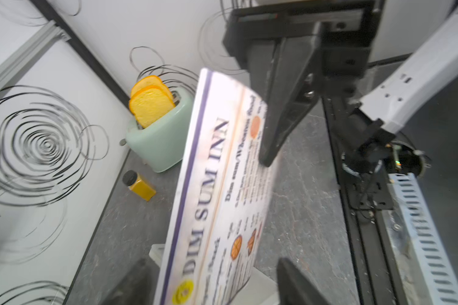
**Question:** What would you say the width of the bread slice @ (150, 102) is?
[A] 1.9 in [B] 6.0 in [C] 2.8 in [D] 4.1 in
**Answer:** D

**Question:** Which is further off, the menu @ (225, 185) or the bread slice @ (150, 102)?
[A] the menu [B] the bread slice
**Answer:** B

